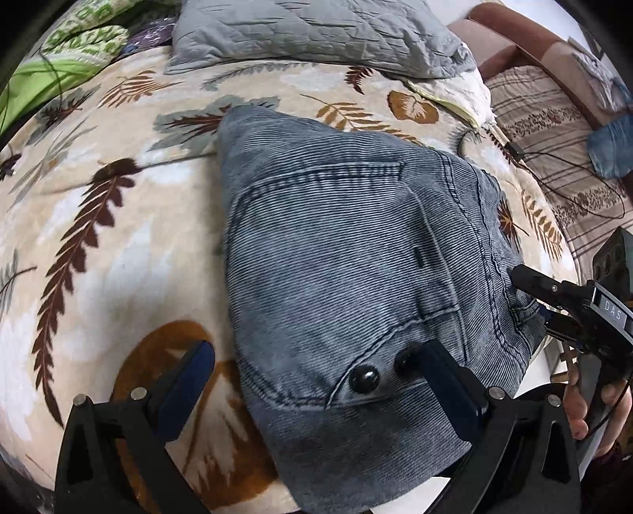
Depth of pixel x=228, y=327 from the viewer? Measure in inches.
About 5.1 in from the camera.

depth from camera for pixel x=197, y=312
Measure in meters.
It's 0.128 m away.

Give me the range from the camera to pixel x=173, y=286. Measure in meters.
0.130 m from the camera.

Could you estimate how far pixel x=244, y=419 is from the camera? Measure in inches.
It's roughly 4.4 in from the lens.

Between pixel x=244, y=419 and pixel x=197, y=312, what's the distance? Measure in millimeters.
Roughly 67 mm.

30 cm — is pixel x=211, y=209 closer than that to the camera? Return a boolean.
True

